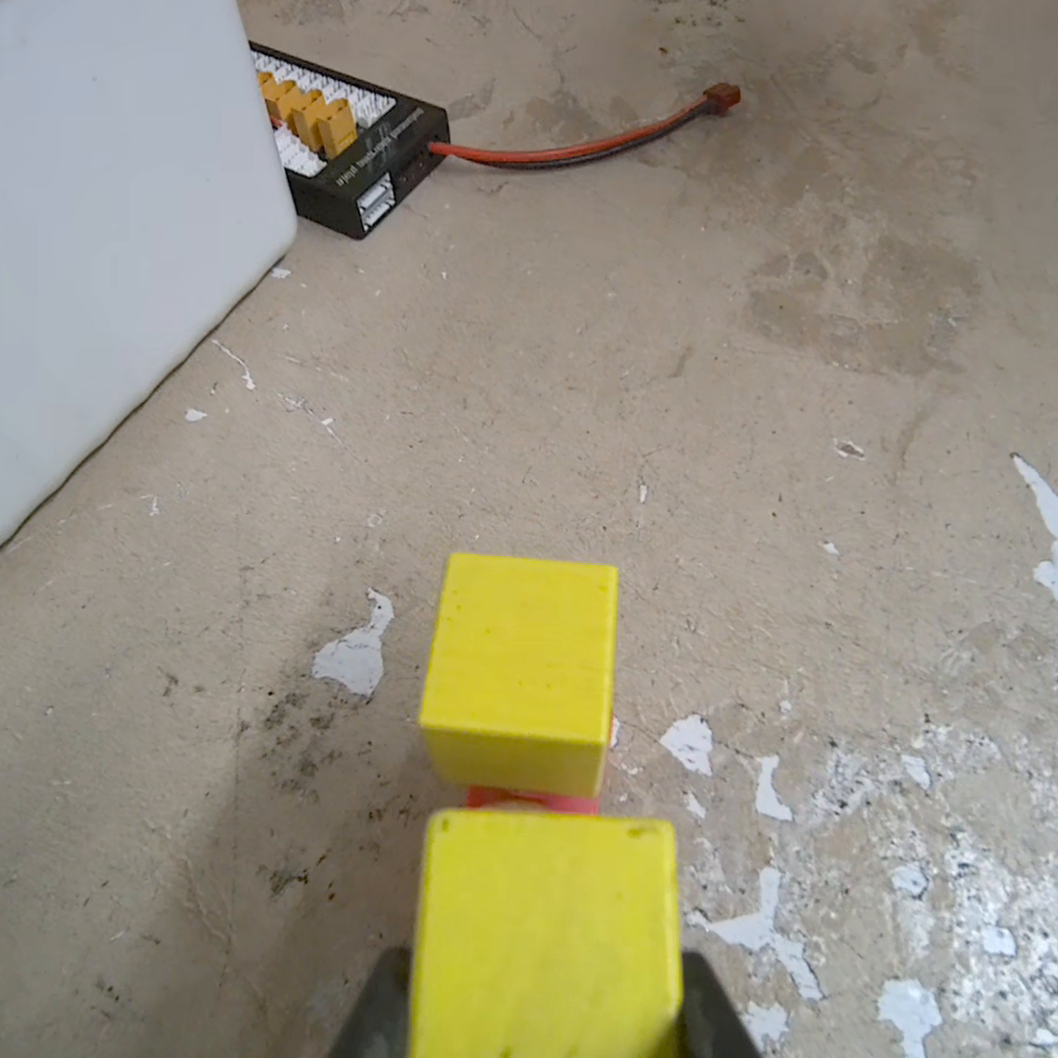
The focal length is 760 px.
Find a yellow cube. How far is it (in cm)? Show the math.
Position in the image: (548, 908)
Edge pixels: (412, 964), (681, 978)
Span in the image = sqrt((681 - 412)^2 + (978 - 964)^2) = 269 px
Real span ≈ 2.9 cm
Distance = focal length * real span / span in the image = 760 * 2.9 / 269 = 8.2 cm
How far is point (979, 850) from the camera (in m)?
0.191
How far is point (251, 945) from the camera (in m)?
0.185
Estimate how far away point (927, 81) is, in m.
0.355
